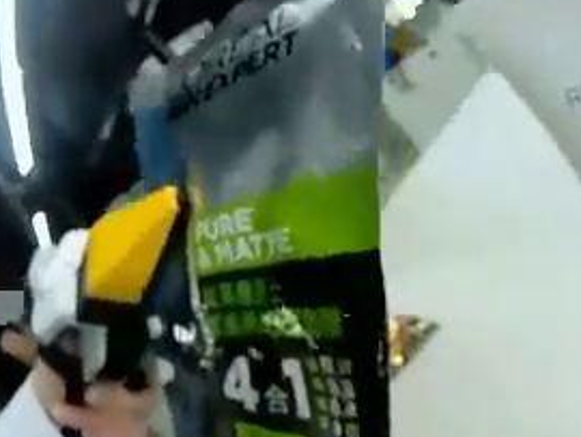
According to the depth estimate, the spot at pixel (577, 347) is 21.0cm from the camera.
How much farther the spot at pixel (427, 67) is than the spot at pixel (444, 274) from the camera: 226.6cm.
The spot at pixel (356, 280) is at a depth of 9.8cm.
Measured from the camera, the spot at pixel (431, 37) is 257.3cm away.
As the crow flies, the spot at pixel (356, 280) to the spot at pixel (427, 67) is 286.4cm.
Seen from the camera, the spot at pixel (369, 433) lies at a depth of 9.5cm.
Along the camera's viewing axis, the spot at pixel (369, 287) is 9.6cm out.
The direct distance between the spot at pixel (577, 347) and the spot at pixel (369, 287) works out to 19.1cm.
